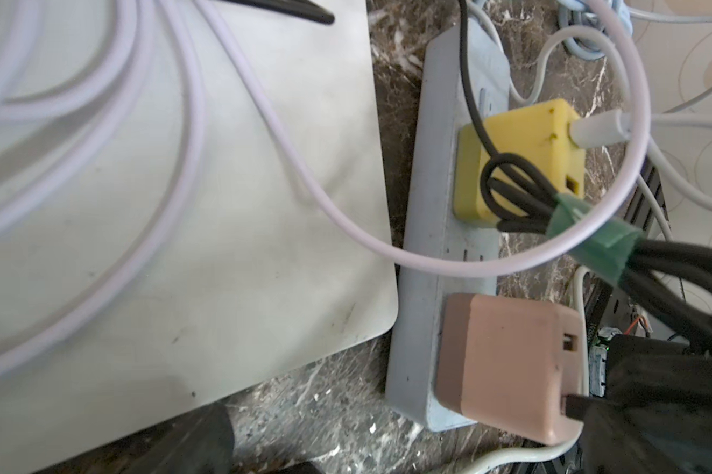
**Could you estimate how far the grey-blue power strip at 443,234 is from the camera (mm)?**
156 mm

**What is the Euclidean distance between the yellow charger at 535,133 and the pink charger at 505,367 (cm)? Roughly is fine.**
8 cm

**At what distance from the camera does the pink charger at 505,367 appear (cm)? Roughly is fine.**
13 cm

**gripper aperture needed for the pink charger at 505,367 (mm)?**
53 mm

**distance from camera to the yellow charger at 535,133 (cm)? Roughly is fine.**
13 cm

